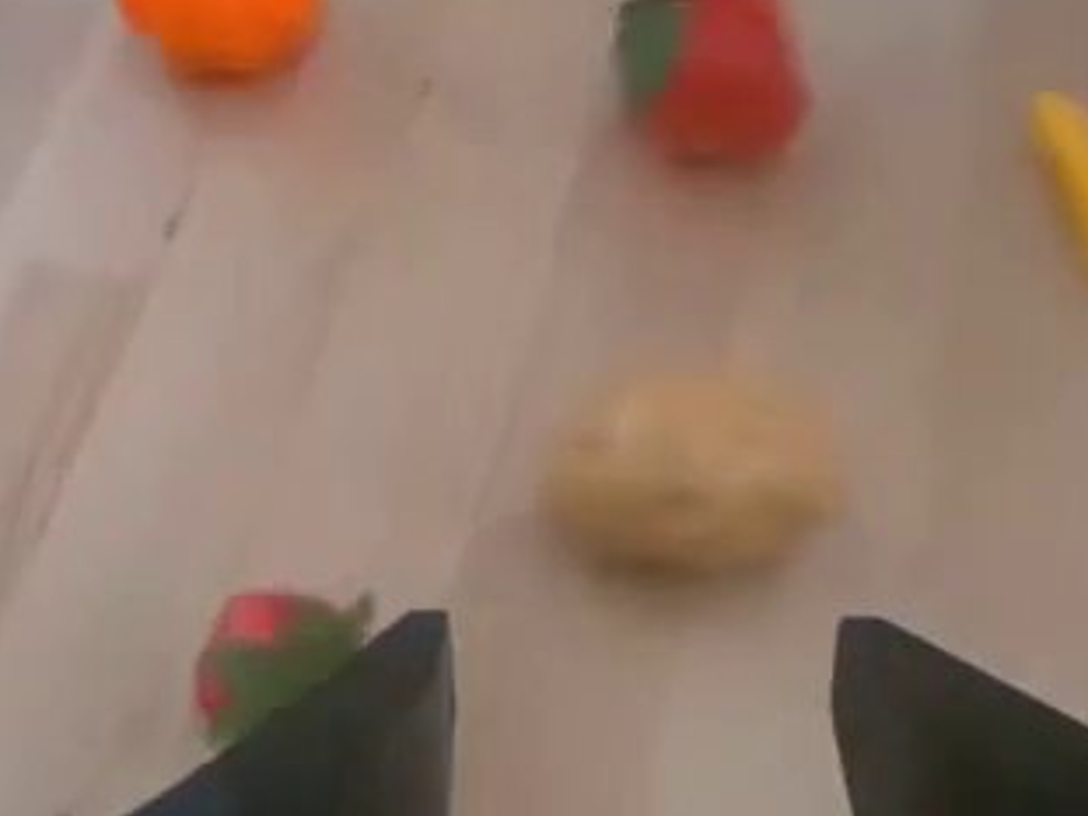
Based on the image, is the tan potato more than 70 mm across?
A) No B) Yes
A

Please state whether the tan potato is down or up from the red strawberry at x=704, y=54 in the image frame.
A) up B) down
B

